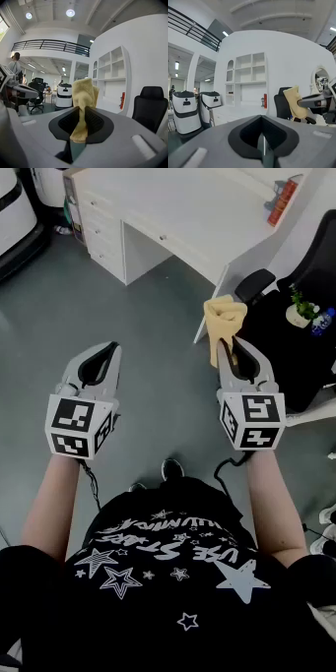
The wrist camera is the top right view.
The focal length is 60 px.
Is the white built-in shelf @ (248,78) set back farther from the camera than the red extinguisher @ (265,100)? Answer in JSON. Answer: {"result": true}
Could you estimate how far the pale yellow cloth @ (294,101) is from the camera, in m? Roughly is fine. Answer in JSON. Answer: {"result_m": 0.18}
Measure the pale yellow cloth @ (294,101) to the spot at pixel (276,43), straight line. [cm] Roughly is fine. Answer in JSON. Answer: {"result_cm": 155}
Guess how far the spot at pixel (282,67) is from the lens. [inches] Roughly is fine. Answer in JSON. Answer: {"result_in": 44}
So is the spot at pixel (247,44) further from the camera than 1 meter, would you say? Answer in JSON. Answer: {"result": true}
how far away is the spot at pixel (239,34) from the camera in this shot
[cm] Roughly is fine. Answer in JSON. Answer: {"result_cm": 187}
